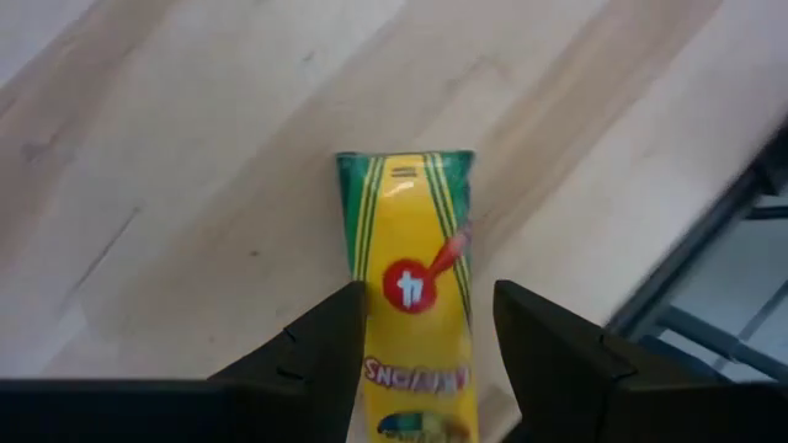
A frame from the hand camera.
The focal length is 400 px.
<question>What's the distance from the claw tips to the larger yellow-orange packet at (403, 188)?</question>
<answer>3.2 cm</answer>
